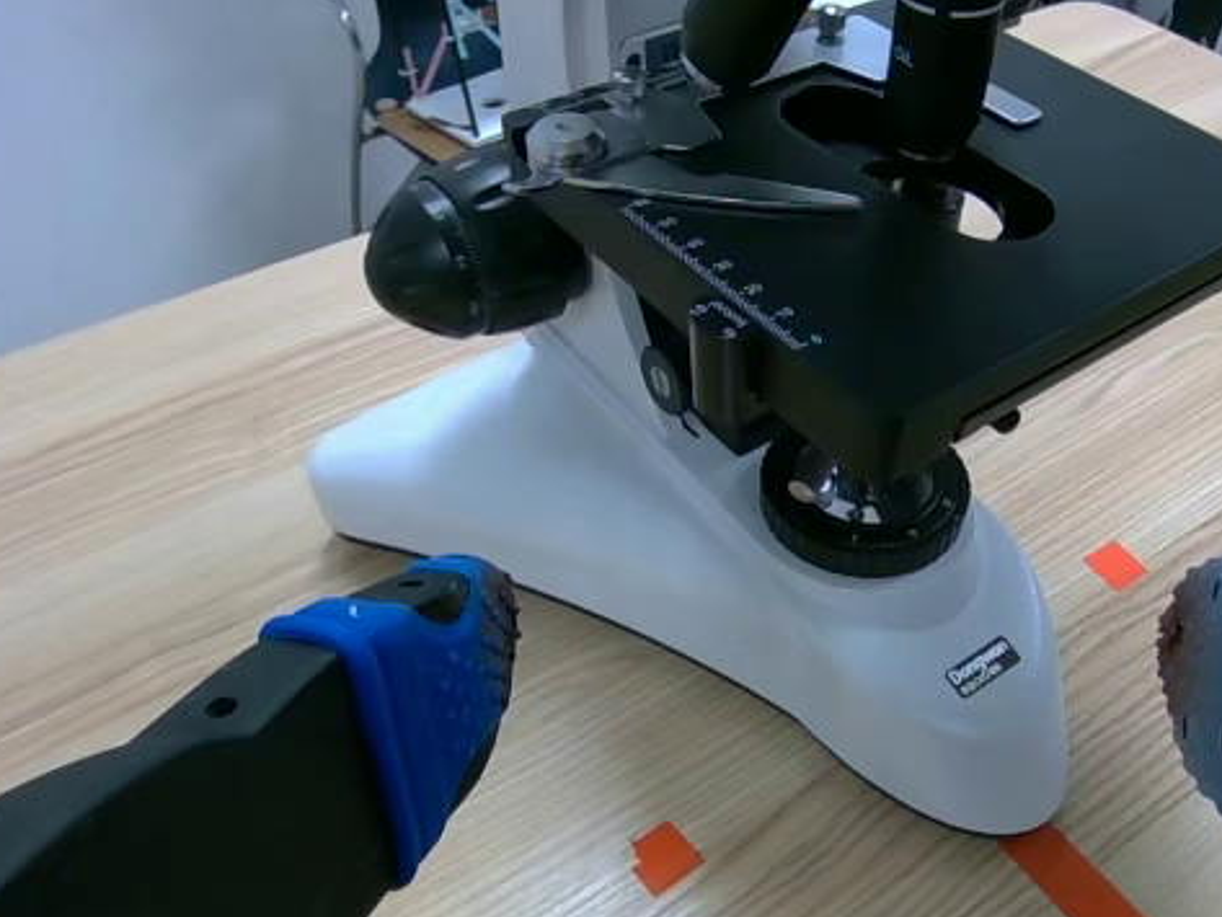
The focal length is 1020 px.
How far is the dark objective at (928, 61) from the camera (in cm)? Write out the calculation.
Real span ~ 2.3 cm
Opposite edges: (890, 55), (991, 72)
Span in the image = sqrt((991 - 890)**2 + (72 - 55)**2) = 102 px
Depth = focal length * real span / span in the image = 1020 * 2.3 / 102 = 23.0 cm
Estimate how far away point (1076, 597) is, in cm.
39.5
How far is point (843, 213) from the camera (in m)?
0.22
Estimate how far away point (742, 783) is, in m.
0.34
